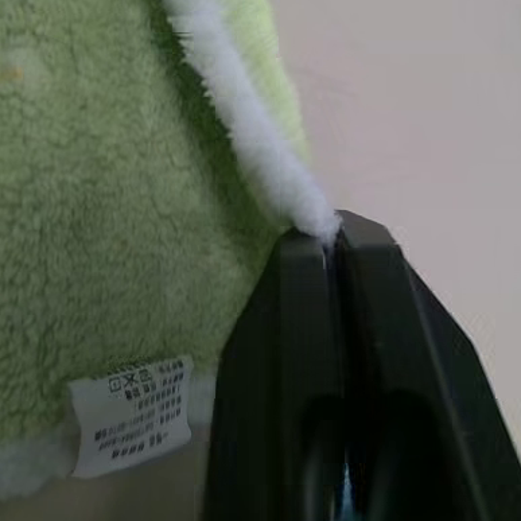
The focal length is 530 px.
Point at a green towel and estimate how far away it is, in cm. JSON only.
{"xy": [241, 111], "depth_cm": 9.5}
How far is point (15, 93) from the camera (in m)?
0.08
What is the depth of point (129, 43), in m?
0.09
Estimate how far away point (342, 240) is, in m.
0.08
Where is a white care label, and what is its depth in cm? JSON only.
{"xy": [129, 415], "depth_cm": 8.9}
